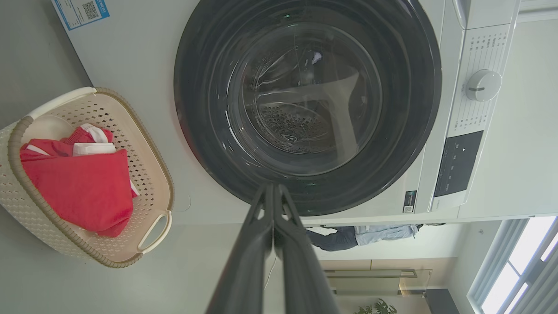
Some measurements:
the surface at (x=435, y=169) further than 20 cm from cam
True or false? Answer: true
Give me the range from the camera to the surface at (x=94, y=78). Use cm. Answer: 32.8 cm
Pick the farther one: the surface at (x=296, y=97) or the surface at (x=407, y=22). Answer: the surface at (x=296, y=97)
The surface at (x=407, y=22) and the surface at (x=435, y=169): distance? Use cm. Answer: 24.8 cm
What's the camera depth reading for the surface at (x=424, y=91)? Use cm. Answer: 30.9 cm
